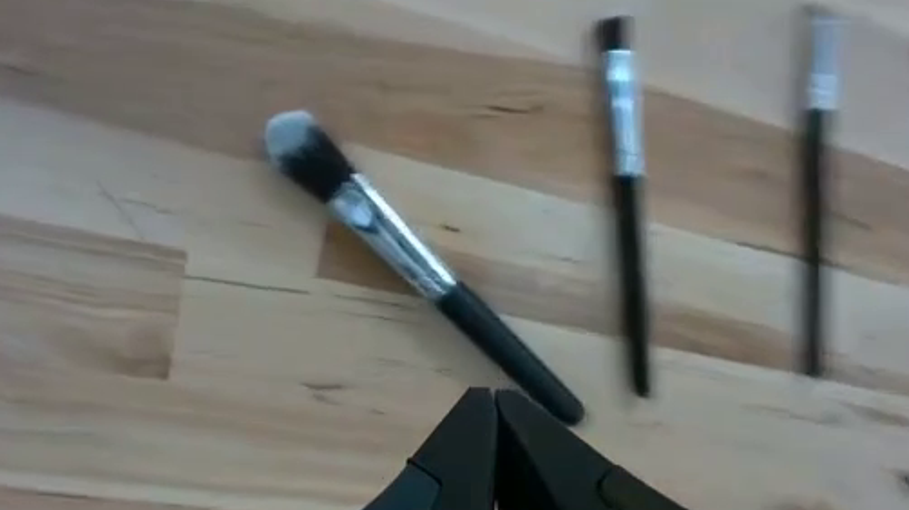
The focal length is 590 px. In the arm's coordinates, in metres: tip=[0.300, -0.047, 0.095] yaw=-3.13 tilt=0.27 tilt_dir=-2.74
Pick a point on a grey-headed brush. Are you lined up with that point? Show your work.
Grey-headed brush: pixel (404, 259)
Spot straight below the gripper: (406, 307)
Offset right in the image ~ -0.001 m
Offset up in the image ~ 0.016 m
Image right, in the arm's axes = (cos(yaw), sin(yaw)) = (cos(-3.13), sin(-3.13)) = (-1.000, -0.012)
Image up, in the arm's axes = (-sin(yaw), cos(yaw)) = (0.012, -1.000)
Move = offset right * image right + offset up * image up = -0.001 * (-1.000, -0.012) + 0.016 * (0.012, -1.000) = (0.001, -0.016) m
Target = tip + move = (0.300, -0.047) + (0.001, -0.016) = (0.301, -0.063) m
Distance to move = sqrt(0.001**2 + (-0.016)**2) = 0.016 m
Lined up (within 0.02 m)? 0.016 < 0.02, so yes
